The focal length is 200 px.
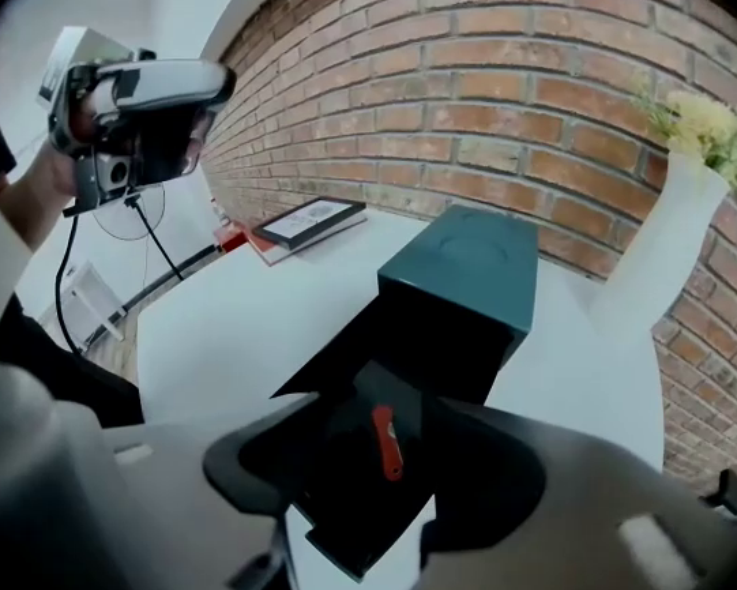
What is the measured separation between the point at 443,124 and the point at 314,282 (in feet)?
1.204

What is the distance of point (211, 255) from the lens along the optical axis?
205.7cm

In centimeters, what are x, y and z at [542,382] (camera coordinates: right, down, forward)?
(18.7, 9.4, 17.0)

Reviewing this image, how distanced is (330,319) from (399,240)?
0.223m

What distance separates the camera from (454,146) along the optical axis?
0.312 meters

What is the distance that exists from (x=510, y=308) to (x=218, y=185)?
2197mm

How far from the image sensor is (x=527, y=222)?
273 mm

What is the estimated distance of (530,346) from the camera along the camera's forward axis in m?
0.203

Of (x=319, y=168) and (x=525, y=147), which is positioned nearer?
(x=525, y=147)

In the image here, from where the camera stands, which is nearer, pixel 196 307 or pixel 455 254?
pixel 455 254

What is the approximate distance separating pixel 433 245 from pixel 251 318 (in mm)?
270

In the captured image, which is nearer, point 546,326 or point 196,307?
point 546,326

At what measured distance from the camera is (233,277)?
358 mm

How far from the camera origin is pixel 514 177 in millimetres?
275

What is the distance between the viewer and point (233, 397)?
7.56 inches

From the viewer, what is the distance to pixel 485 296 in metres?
0.173

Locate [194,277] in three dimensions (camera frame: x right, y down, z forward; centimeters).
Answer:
(-38.9, -4.0, 38.0)

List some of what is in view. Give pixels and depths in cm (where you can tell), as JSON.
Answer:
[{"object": "drawer", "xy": [341, 498]}, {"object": "small red utility knife", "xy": [386, 442]}, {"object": "box", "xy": [472, 274], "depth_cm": 19.6}]
